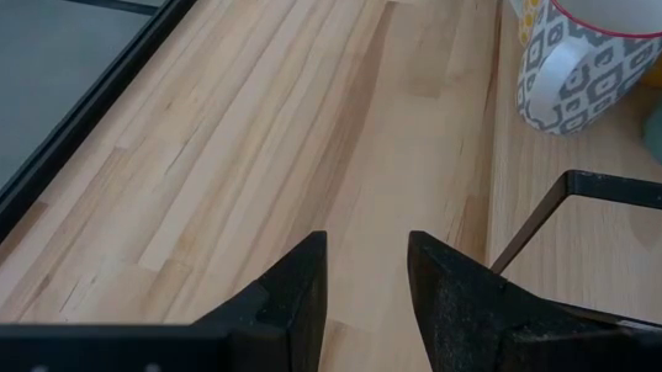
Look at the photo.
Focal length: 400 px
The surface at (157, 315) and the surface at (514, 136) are 32.4 centimetres apart.
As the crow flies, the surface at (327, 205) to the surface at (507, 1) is 32.1 centimetres.
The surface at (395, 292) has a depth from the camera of 31.2 centimetres.
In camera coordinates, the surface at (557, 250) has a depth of 27.3 centimetres.
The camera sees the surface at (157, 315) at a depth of 31.6 centimetres.
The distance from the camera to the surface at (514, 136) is 32.7 centimetres.
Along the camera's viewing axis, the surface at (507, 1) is 44.9 centimetres out.
